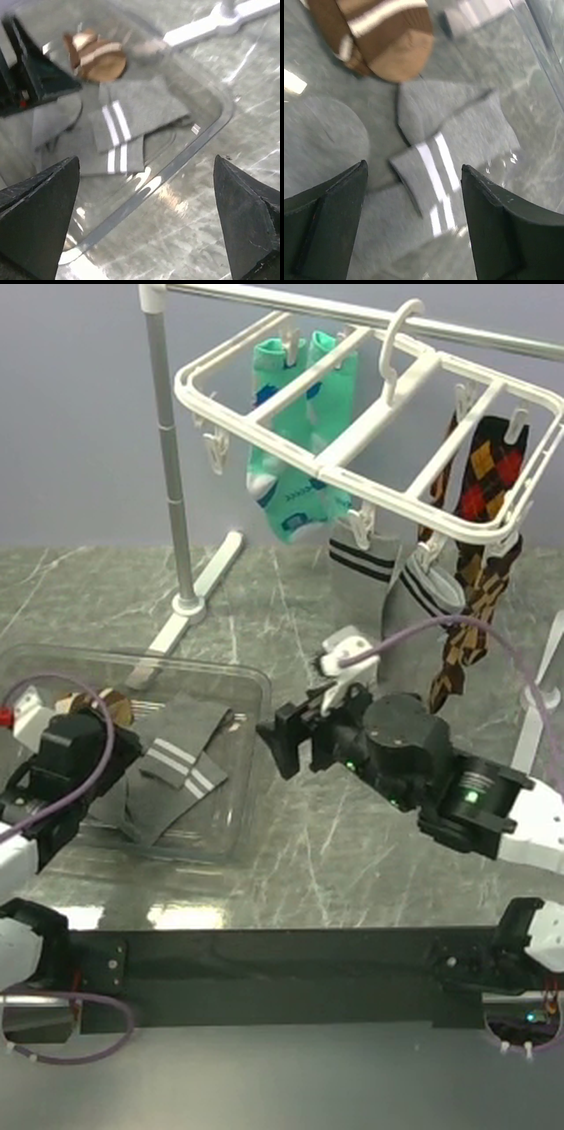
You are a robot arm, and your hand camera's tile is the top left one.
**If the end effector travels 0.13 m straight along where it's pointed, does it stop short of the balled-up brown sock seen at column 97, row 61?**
Yes

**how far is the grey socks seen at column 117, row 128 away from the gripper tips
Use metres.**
0.291

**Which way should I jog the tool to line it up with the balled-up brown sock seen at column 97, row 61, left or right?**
left

